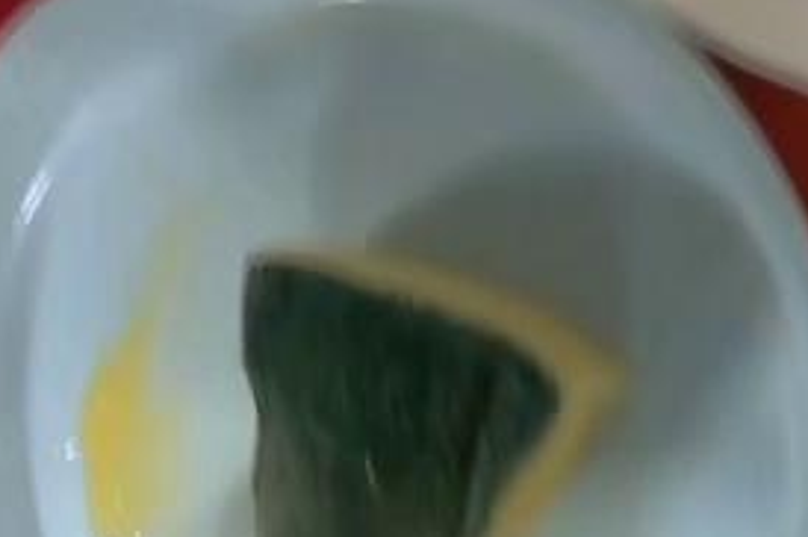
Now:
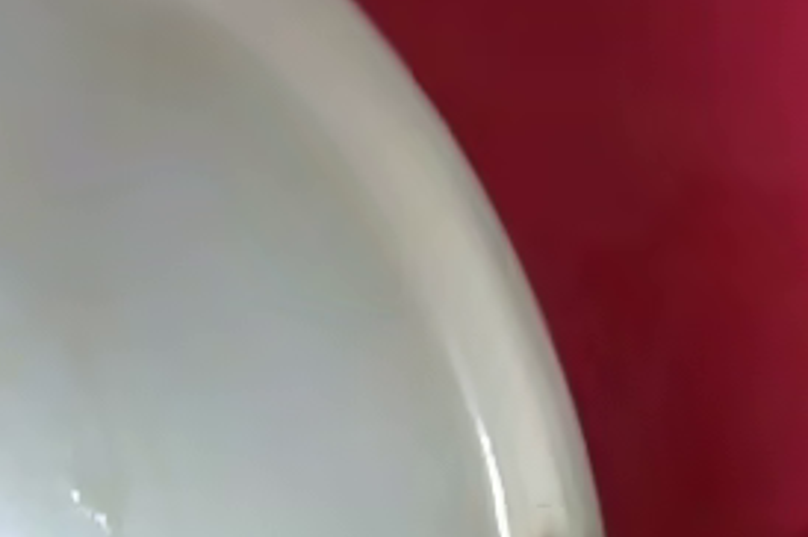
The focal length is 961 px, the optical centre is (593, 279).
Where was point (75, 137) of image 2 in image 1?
out of view
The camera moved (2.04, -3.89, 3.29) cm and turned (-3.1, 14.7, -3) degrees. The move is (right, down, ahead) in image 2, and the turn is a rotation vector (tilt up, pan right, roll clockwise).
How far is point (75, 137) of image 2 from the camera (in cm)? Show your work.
In image 1: out of view, so can't triangulate
Estimated depth ~ 10.4 cm
